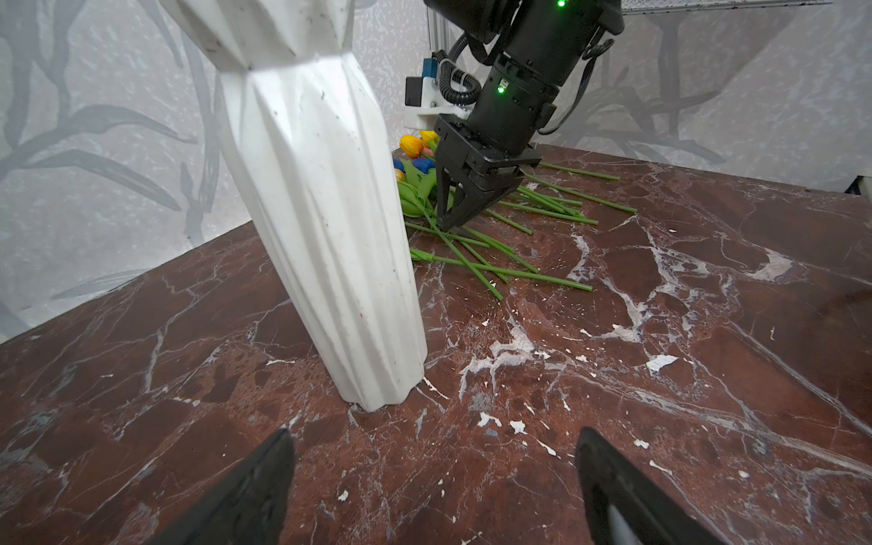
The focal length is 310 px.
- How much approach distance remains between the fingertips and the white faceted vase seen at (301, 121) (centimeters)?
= 7.3
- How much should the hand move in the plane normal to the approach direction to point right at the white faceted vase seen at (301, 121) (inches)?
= 2.0 left, 3.3 up
